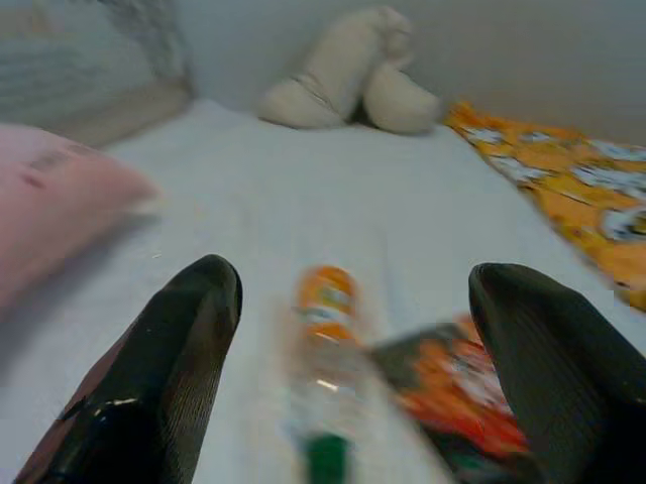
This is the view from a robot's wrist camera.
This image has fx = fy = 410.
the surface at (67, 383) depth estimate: 29 centimetres
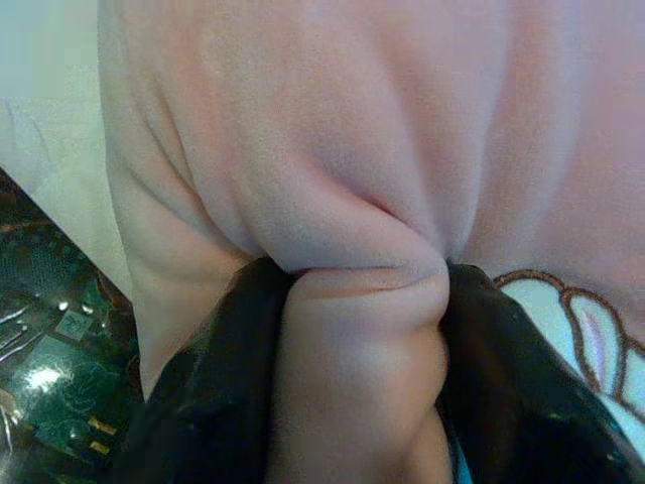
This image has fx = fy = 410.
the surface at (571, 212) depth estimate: 9 centimetres
